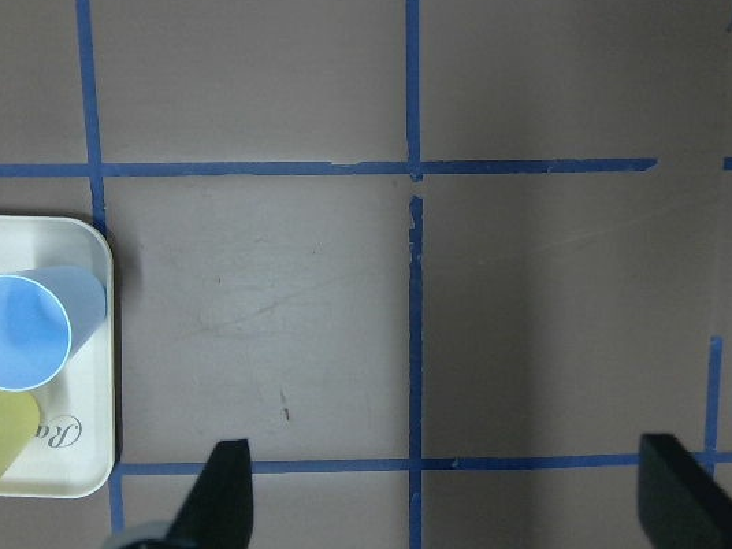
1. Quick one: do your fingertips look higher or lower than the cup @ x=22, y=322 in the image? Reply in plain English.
The fingertips are lower in the image.
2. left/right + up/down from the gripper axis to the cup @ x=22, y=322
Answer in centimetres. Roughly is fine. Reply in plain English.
It's 29 cm left and 5 cm down in the gripper's frame.
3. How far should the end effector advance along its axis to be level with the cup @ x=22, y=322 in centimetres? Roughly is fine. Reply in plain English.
That'd be 30 cm.
